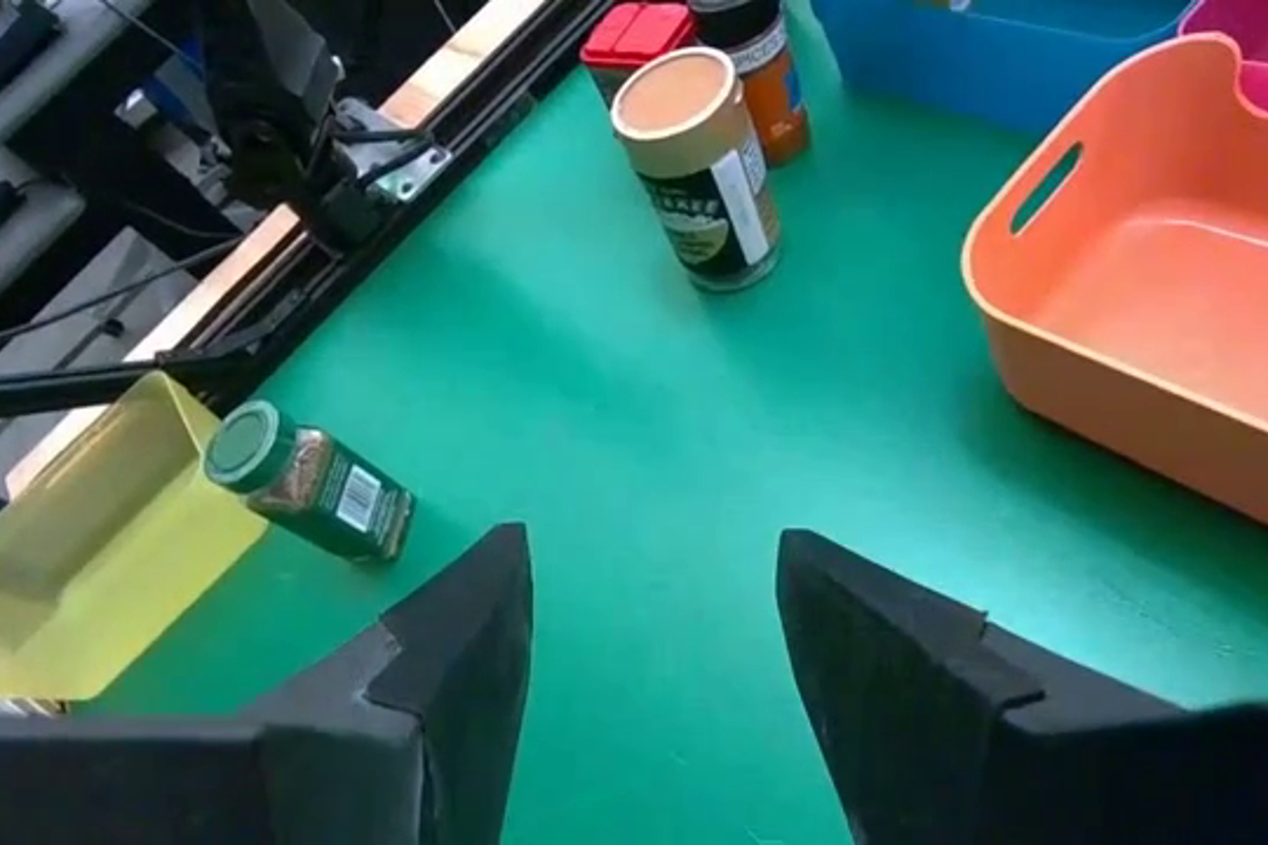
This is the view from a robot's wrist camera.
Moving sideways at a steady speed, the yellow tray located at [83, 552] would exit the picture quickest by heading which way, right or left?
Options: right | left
left
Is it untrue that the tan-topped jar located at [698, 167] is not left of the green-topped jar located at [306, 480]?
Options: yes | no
no
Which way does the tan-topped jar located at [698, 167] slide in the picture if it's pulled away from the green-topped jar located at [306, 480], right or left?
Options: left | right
right
